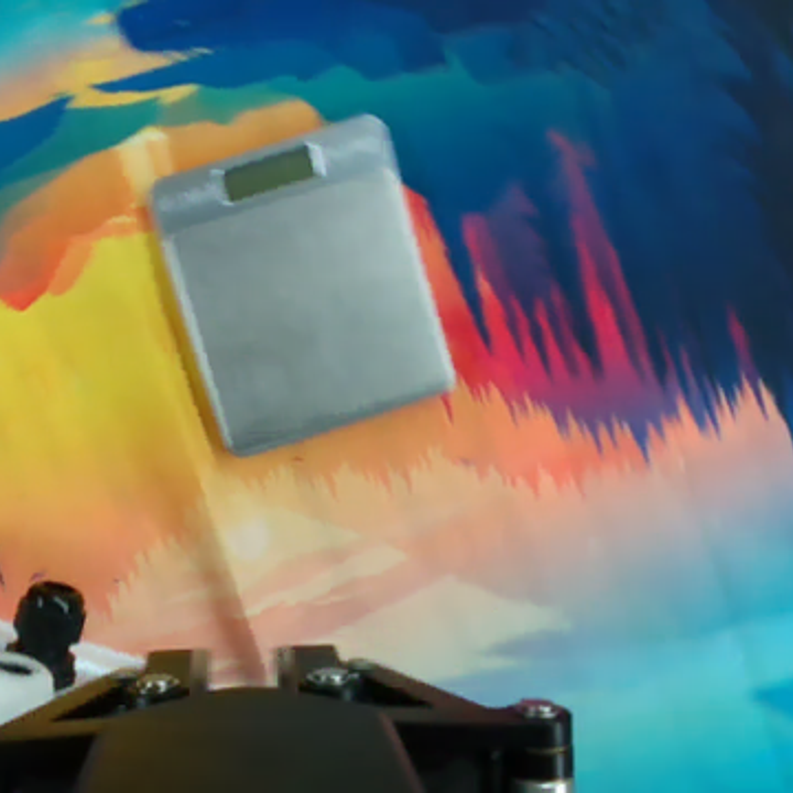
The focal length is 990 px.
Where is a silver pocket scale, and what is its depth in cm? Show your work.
Location: (302, 285)
Edge pixels: (263, 148), (339, 429)
Span in the image = √((339 - 263)² + (429 - 148)²) = 291 px
Actual span ≈ 12.9 cm
Distance = focal length × actual span / span in the image = 990 × 12.9 / 291 = 43.9 cm
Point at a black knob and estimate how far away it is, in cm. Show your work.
Location: (51, 617)
Edge pixels: (13, 627), (80, 640)
Span in the image = √((80 - 13)² + (640 - 627)²) = 68 px
Actual span ≈ 2.6 cm
Distance = focal length × actual span / span in the image = 990 × 2.6 / 68 = 37.9 cm
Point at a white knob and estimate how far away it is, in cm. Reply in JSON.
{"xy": [1, 683], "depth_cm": 28.3}
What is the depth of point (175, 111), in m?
0.45
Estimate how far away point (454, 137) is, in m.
0.45
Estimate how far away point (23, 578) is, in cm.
45.7
